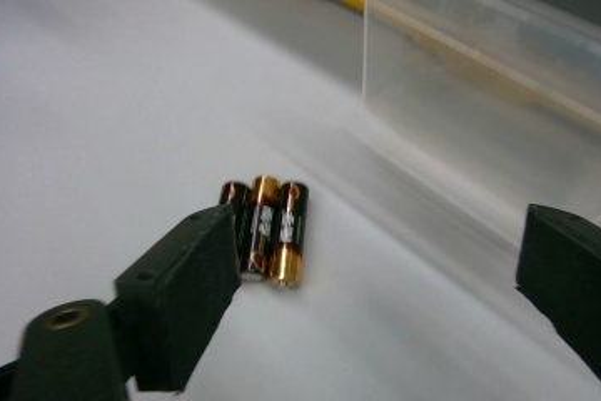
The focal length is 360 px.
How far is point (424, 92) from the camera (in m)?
0.22
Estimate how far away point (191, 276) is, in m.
0.07
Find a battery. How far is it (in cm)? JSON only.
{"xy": [284, 269], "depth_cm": 15.6}
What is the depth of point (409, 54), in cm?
23.8
